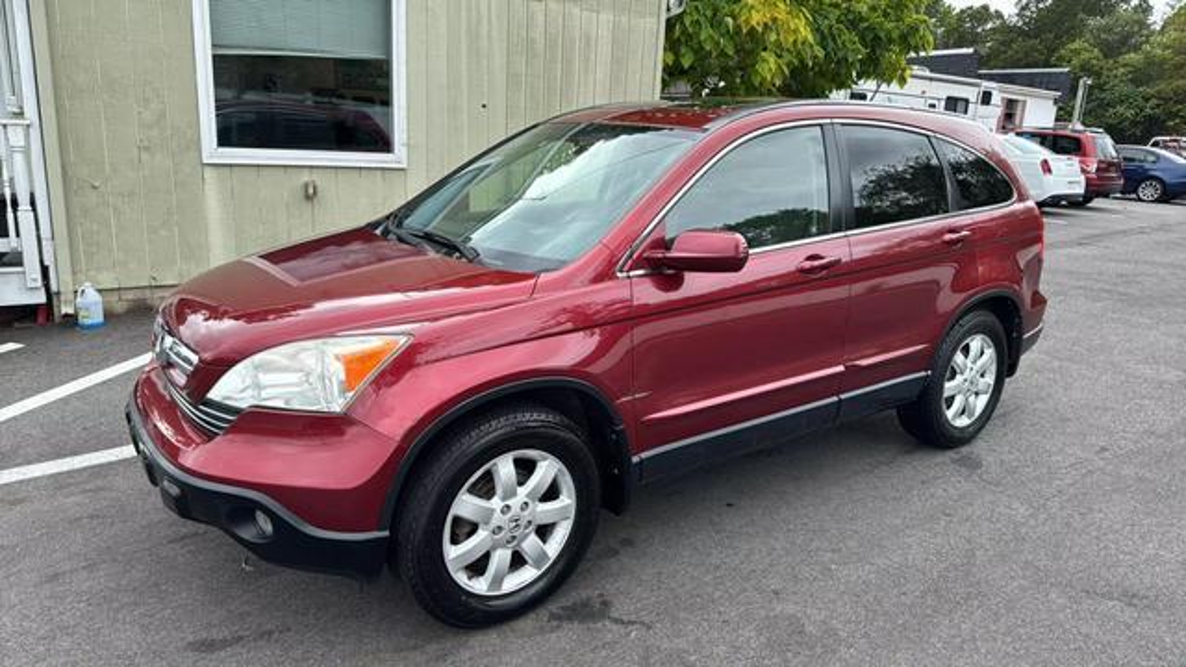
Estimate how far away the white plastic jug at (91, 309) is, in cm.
606.2
